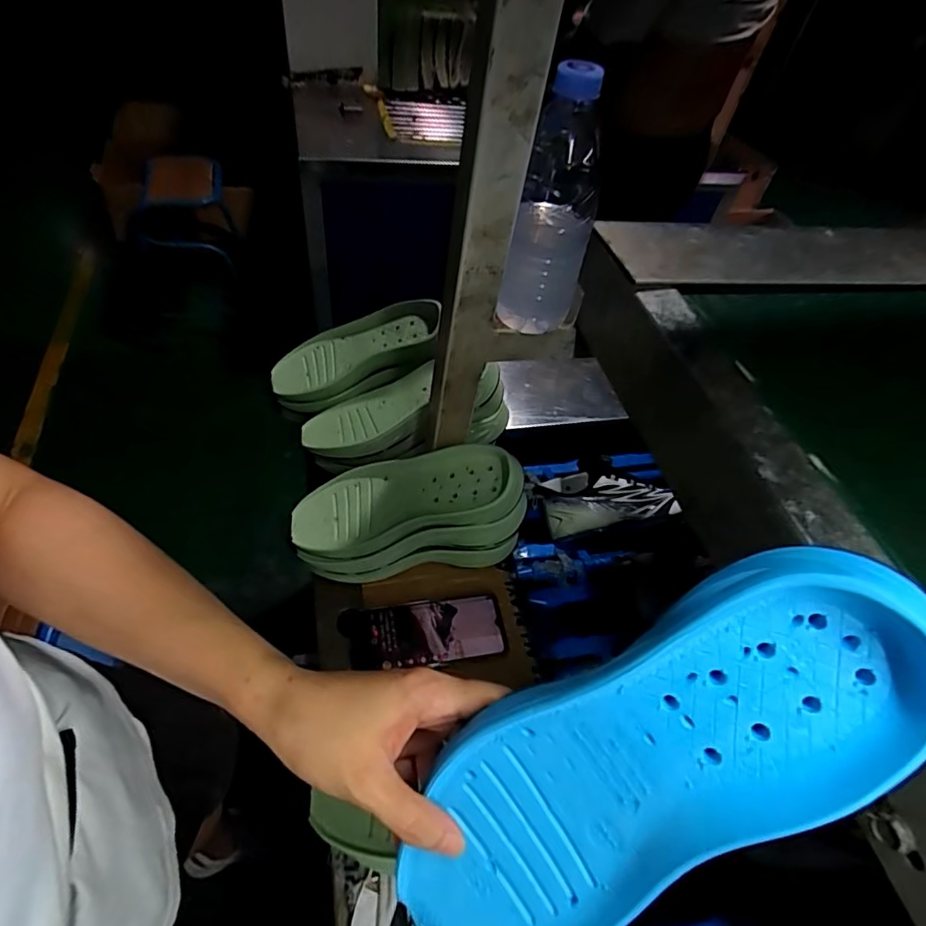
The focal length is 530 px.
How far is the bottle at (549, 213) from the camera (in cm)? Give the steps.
Opposite edges: (592, 62), (528, 334)
Actual size ~ 22.3 cm
Apparent size = sqrt((592 - 528)**2 + (334 - 62)**2) = 279 px
Distance = focal length * actual size / apparent size = 530 * 22.3 / 279 = 42.4 cm
